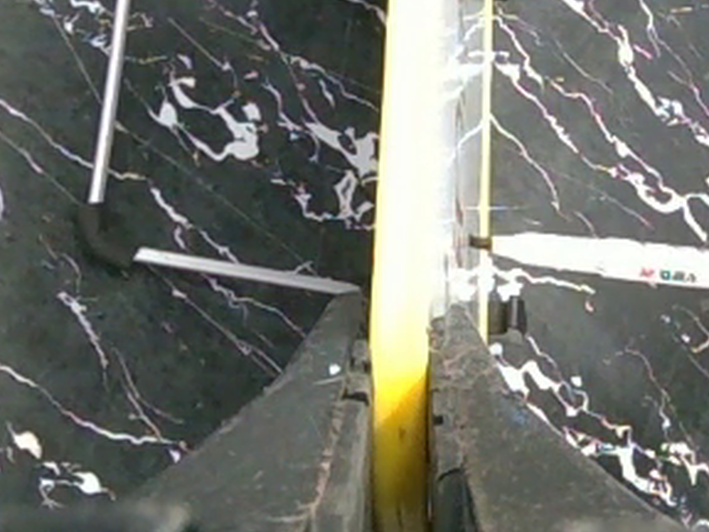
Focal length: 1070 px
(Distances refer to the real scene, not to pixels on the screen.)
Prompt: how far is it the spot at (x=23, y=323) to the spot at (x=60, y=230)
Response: Looks like 3.4 centimeters.

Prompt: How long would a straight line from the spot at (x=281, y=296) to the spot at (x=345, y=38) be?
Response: Looks like 11.8 centimeters.

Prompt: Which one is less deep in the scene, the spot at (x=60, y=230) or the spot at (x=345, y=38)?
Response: It looks like the spot at (x=60, y=230) is nearer.

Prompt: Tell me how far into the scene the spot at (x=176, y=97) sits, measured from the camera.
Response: Around 39.0 centimeters.

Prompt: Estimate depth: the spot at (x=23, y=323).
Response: About 34.1 centimeters from the camera.

